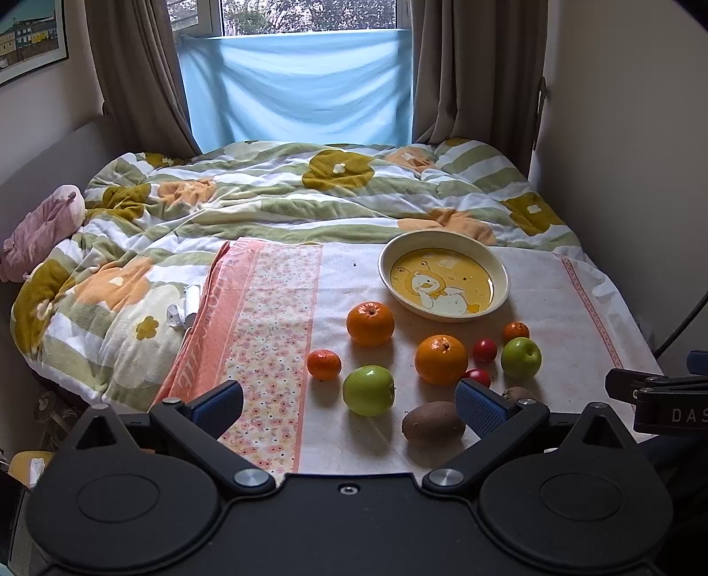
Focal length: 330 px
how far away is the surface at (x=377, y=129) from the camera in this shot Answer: approximately 1502 mm
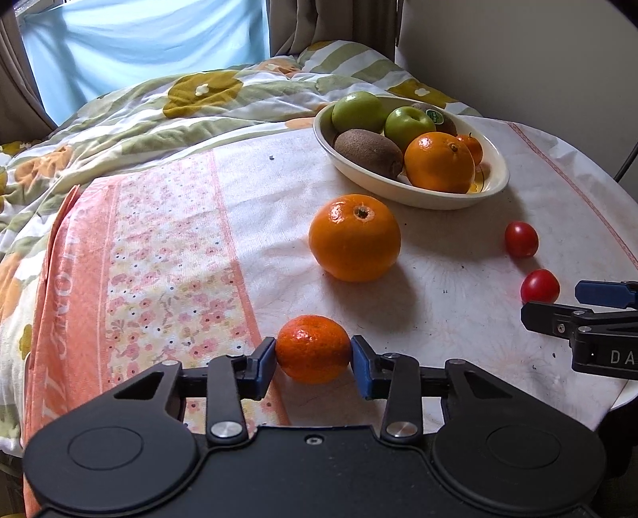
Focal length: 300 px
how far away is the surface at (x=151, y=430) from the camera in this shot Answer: approximately 55 mm
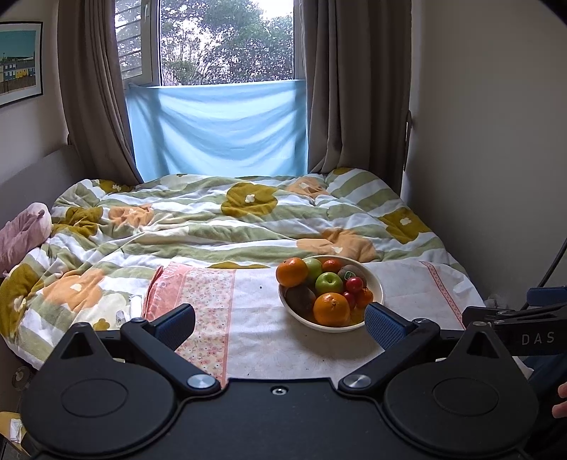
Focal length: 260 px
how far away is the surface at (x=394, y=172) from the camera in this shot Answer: approximately 1506 mm
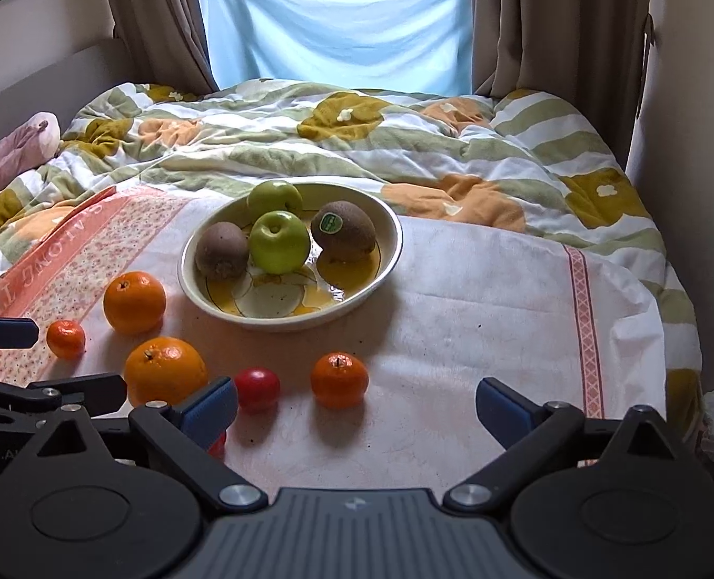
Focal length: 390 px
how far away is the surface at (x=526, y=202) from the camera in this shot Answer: approximately 699 mm
